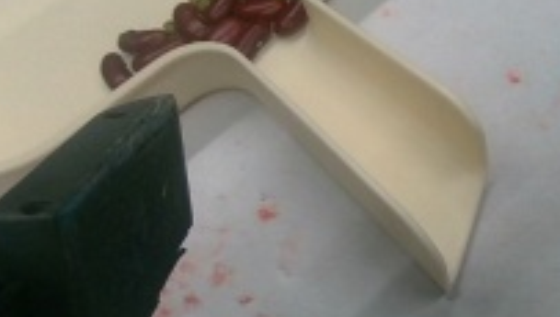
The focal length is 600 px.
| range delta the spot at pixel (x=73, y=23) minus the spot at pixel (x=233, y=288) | 6 cm. |
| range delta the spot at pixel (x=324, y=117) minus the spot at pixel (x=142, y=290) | 6 cm. |
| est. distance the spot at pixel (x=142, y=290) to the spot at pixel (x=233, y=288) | 5 cm. |
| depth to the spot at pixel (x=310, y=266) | 14 cm. |
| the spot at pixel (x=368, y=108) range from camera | 15 cm. |
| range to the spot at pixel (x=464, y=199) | 13 cm. |
